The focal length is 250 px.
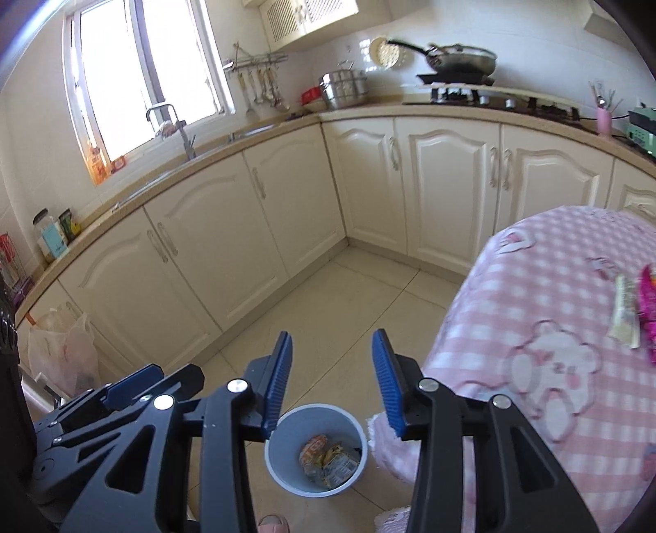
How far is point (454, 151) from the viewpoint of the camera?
2.354 feet

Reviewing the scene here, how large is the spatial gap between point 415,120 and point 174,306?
113.9 cm

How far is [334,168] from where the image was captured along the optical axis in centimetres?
117.8

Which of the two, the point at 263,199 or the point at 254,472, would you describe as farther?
the point at 263,199

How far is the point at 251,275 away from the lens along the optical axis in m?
1.08

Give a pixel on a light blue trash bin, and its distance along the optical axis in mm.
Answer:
(315, 449), 596 mm

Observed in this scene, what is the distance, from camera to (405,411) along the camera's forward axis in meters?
0.07

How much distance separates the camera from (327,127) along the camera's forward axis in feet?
3.38

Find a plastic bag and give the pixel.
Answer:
(62,353)

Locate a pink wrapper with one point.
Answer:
[648,304]

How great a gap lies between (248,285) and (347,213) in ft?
2.09

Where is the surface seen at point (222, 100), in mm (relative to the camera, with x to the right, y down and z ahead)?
(-680, -1093, 1198)

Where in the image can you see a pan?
[459, 58]

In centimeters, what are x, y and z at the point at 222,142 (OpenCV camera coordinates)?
(-61.5, -75.0, 120.4)

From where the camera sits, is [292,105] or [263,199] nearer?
[263,199]

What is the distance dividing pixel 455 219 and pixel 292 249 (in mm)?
749

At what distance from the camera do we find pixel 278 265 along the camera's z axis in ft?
3.84

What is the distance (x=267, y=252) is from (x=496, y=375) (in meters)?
1.07

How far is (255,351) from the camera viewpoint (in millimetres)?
1048

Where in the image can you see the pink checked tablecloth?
(545, 312)

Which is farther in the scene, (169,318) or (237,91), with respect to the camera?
(237,91)

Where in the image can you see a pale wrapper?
[625, 316]

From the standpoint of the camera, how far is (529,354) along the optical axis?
122 mm
